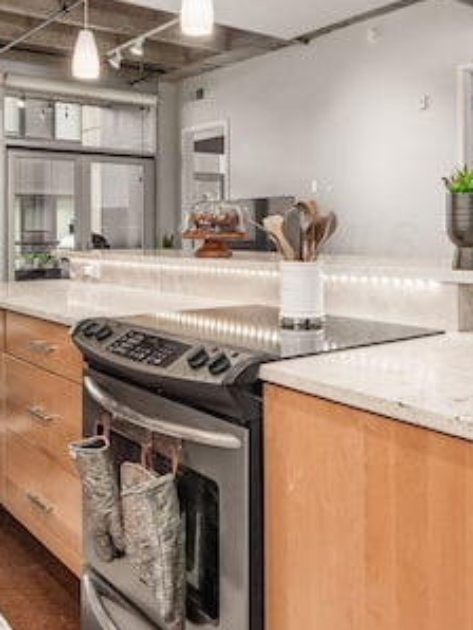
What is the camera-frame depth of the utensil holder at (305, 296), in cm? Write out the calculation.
Edge pixels: (302, 261), (302, 331)
True size across the line of sight ≈ 18.4 cm
Apparent size = 331 - 261 = 70 px
Focal length ≈ 670 px
Depth = focal length · true size / apparent size = 670 · 18.4 / 70 = 176.1 cm
